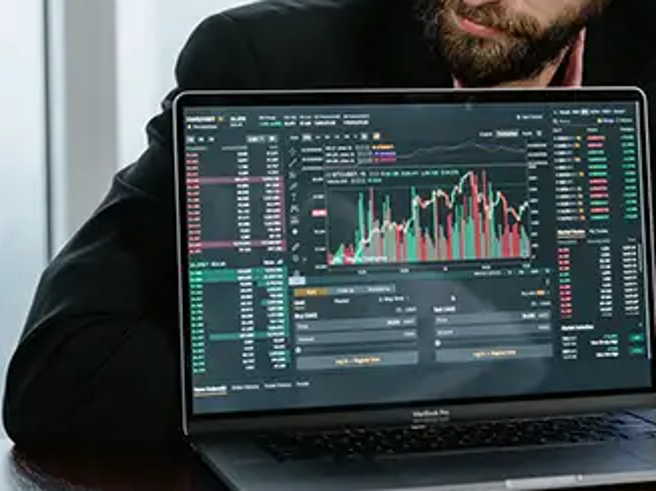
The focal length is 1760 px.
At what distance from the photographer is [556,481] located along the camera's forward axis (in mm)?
1143

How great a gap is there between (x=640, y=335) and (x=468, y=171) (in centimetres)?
19

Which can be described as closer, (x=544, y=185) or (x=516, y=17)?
(x=544, y=185)

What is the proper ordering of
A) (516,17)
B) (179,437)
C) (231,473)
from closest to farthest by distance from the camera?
1. (231,473)
2. (179,437)
3. (516,17)

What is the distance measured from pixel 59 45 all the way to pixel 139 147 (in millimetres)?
186

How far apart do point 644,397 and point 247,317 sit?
12.2 inches

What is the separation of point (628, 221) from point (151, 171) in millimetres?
445

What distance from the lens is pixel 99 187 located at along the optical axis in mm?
2481

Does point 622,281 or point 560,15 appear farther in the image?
point 560,15

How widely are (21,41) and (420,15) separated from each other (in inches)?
34.6

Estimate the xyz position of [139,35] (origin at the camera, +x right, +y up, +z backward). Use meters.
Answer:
(-0.27, 0.30, -2.52)

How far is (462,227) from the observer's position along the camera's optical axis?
131 centimetres

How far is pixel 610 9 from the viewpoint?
187cm

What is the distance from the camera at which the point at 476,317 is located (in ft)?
4.32

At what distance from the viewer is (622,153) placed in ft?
4.44

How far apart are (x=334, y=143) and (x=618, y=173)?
0.22 metres

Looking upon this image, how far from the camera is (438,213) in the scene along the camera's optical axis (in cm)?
131

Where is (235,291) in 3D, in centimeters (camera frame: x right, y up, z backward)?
(-7, -3, -129)

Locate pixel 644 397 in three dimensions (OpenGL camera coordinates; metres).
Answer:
(0.24, -0.12, -1.34)

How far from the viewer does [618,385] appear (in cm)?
134

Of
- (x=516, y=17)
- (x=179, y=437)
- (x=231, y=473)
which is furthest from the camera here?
(x=516, y=17)

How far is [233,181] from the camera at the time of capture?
1.30 meters

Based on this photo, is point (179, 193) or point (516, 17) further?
point (516, 17)
